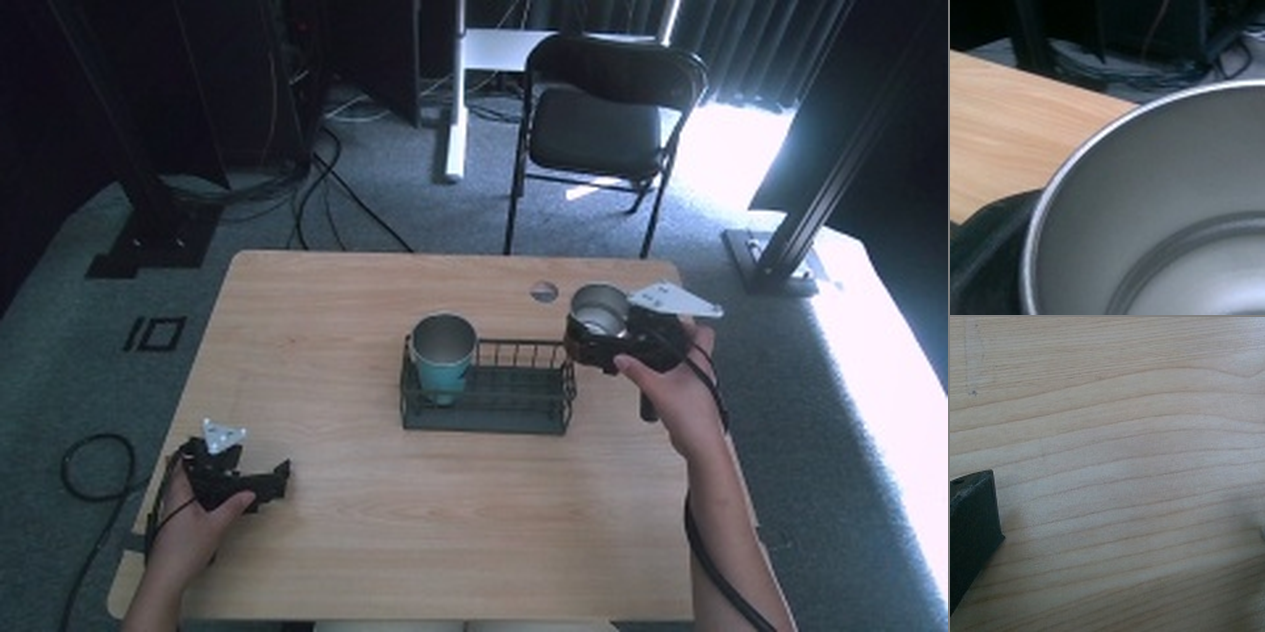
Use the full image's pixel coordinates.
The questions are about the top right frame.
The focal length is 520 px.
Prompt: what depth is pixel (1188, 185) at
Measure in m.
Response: 0.104

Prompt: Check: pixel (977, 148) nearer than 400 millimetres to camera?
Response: No

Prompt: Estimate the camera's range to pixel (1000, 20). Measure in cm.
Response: 177.0

